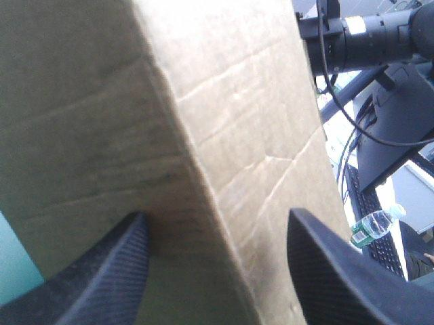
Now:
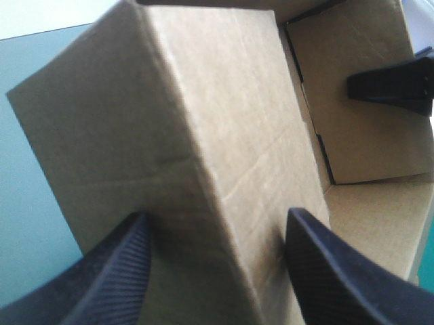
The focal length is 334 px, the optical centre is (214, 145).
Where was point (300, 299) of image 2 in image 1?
on the gripper
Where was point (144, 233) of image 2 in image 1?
on the gripper
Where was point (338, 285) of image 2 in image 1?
on the gripper
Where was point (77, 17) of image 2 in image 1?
out of view
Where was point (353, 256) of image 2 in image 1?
on the gripper
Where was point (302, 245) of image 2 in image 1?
on the gripper
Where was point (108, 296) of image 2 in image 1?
on the gripper
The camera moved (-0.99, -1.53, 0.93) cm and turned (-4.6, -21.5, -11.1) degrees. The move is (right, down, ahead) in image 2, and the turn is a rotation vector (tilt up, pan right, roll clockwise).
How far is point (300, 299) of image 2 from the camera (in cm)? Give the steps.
In image 1: it moves with the camera, so can't triangulate
Depth ≈ 10.4 cm
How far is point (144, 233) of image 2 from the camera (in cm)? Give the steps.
In image 1: it moves with the camera, so can't triangulate
Depth ≈ 10.8 cm
